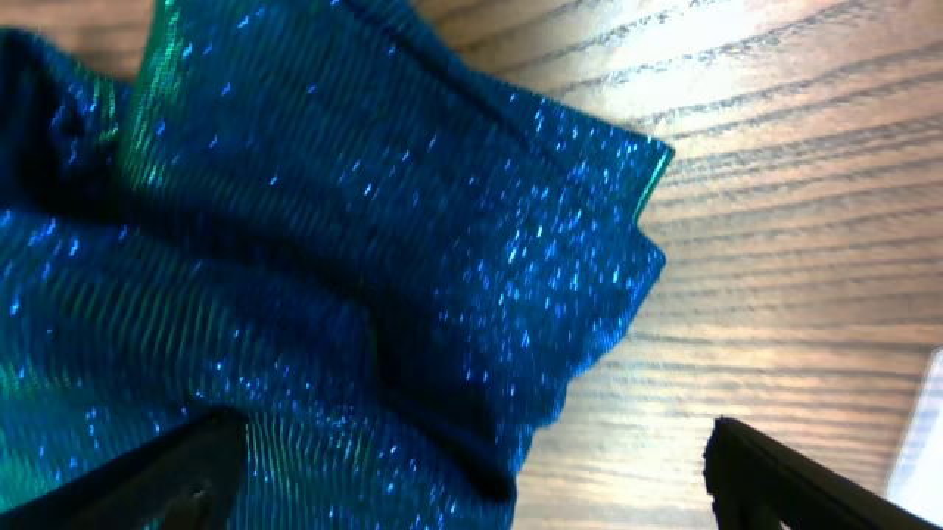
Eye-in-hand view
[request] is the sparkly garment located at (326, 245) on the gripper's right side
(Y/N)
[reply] N
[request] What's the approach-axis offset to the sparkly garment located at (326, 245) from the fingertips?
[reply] Approximately 50 millimetres.
